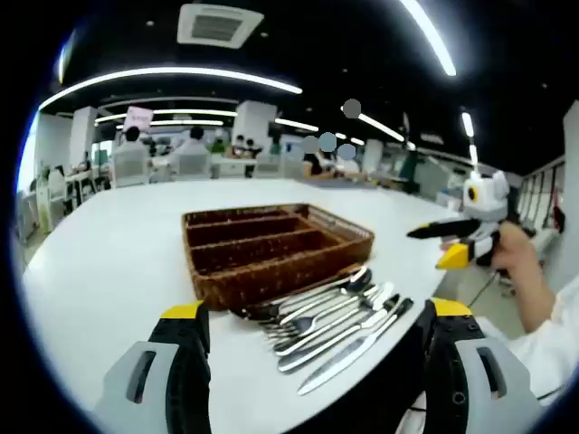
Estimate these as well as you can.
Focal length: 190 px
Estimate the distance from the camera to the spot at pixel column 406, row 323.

Maybe 8.4 inches.

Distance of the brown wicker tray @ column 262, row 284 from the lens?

Around 9.0 inches.

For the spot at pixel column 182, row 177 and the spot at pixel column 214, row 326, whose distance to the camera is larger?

It would be the spot at pixel column 182, row 177.

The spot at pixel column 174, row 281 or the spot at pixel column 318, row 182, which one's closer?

Pretty sure it's the spot at pixel column 174, row 281.

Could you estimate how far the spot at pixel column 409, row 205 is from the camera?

Looks like 40.9 inches.

